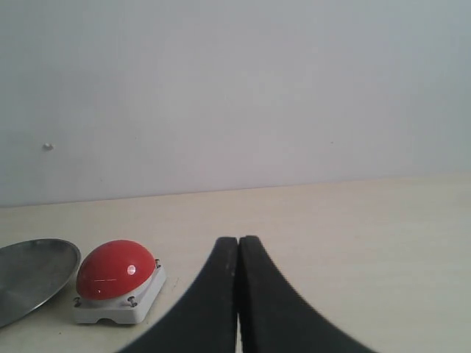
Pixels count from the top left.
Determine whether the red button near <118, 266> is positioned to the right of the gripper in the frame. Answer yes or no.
no
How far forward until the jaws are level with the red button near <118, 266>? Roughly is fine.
Estimated 0.25 m.
